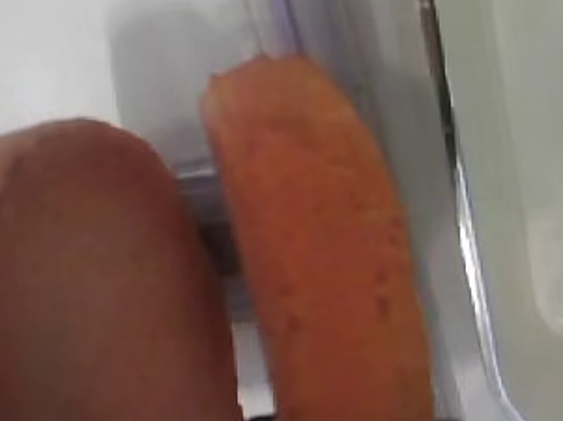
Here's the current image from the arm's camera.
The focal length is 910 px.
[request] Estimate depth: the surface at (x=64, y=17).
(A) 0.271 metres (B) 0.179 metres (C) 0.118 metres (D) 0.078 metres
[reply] B
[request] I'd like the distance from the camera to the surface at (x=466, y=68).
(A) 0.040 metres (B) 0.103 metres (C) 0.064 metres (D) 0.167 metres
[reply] D
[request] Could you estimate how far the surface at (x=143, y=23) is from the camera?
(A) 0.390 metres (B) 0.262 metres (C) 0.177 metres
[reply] C
